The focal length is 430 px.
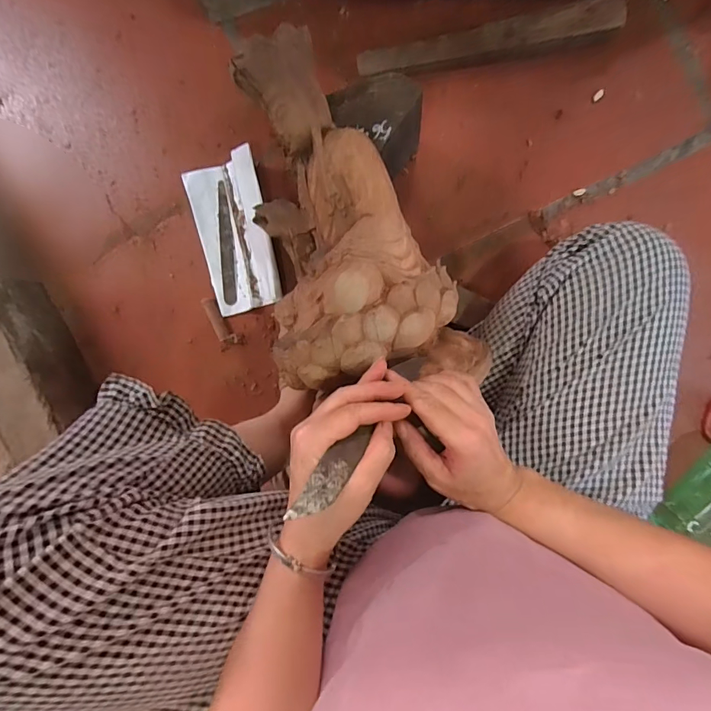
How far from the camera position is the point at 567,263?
0.442 metres

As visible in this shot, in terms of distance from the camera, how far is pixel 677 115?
1.802 feet

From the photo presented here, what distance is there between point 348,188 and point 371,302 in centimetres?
12.6

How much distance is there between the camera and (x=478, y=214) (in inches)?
23.06

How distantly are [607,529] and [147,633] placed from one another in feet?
1.102

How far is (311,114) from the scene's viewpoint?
16.79 inches

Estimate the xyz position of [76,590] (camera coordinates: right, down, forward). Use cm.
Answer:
(-16.8, 14.2, 25.8)

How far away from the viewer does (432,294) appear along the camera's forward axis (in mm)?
403

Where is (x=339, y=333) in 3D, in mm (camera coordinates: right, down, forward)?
(-15, -19, 383)

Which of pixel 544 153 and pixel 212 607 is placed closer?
pixel 212 607

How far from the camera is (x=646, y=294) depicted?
0.410 metres

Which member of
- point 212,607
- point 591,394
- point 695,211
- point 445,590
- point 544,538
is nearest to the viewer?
point 445,590

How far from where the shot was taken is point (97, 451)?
35.2 centimetres

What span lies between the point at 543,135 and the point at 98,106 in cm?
64.3

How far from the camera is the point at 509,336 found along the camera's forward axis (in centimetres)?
48.0

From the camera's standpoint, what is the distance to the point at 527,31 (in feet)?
1.755

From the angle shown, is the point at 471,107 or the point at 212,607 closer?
the point at 212,607

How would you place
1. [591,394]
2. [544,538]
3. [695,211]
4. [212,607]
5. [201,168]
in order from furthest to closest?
[201,168] > [695,211] > [591,394] > [544,538] > [212,607]

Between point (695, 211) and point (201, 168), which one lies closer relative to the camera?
point (695, 211)

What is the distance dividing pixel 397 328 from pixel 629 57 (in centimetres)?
49.8

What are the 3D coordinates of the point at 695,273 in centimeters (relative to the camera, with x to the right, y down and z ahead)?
(44.1, -10.6, 55.5)

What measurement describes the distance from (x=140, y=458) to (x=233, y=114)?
50.0 centimetres

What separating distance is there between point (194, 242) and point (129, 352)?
198 millimetres
